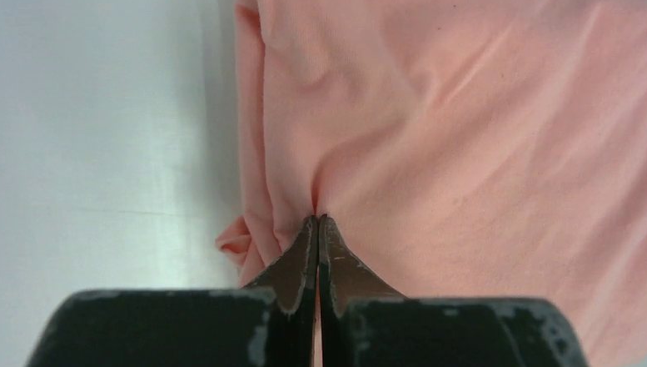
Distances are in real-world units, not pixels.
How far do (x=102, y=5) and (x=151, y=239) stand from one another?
9.2 cm

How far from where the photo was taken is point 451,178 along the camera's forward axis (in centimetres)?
16.4

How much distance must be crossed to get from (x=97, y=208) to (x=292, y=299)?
116mm

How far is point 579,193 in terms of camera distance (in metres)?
0.19

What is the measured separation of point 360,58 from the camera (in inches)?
5.47

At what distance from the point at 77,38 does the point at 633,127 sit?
26.4 cm

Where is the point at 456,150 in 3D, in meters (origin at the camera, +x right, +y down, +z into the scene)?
(0.060, -0.015, 0.162)

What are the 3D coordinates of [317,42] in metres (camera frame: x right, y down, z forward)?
(-0.002, -0.052, 0.134)

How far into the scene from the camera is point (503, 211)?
0.18 metres

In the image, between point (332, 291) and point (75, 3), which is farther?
point (75, 3)

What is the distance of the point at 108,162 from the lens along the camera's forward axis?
0.465 feet

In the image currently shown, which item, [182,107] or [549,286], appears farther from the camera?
[549,286]

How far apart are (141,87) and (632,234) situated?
26.9 centimetres

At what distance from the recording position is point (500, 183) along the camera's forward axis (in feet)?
0.58

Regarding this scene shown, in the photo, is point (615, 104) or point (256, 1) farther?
point (615, 104)

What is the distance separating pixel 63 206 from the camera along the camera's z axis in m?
0.14

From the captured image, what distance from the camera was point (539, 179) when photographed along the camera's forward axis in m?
0.18
